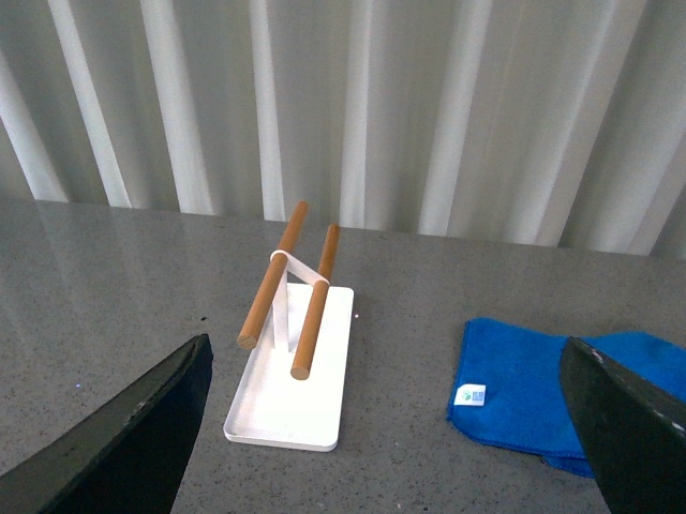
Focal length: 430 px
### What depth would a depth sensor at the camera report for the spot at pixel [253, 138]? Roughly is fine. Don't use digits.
seven hundred eleven millimetres

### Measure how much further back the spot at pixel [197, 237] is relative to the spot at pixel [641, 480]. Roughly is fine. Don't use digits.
six hundred thirty-one millimetres

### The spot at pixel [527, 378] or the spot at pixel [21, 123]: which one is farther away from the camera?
the spot at pixel [21, 123]

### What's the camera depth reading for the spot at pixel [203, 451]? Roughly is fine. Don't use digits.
three hundred seventy-seven millimetres

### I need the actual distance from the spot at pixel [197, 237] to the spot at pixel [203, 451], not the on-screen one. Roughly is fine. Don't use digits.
four hundred eight millimetres

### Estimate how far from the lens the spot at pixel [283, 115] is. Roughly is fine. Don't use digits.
six hundred forty-six millimetres

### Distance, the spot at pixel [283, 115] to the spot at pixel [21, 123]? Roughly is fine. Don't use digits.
four hundred sixty-one millimetres

